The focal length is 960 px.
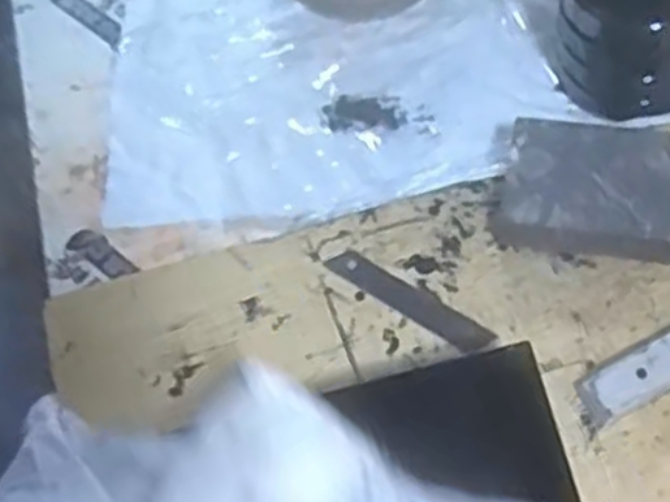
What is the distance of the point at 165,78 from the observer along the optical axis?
0.648m

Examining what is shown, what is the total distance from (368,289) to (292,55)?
18.6cm

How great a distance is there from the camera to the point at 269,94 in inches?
24.81

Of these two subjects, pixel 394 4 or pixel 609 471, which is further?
pixel 394 4

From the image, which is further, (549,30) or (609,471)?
(549,30)

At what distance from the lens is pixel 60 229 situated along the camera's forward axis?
60.8cm

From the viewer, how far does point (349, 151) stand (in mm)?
597

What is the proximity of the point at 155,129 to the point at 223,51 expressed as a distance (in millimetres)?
71

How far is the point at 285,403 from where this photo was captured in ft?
1.319

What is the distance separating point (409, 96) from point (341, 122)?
0.045 m

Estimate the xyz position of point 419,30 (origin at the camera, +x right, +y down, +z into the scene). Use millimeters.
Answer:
(58, -139, 637)

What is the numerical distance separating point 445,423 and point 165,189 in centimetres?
25.3

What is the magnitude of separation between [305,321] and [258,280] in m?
0.037

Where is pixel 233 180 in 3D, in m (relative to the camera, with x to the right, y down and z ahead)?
(-0.057, -0.040, 0.601)

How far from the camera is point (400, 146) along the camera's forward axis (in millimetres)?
593

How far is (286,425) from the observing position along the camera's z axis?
0.399 metres

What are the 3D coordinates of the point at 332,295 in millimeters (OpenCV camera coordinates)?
(1, 26, 535)

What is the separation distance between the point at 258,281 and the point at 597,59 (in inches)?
9.33

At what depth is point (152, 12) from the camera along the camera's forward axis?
669mm

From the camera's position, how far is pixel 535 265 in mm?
525
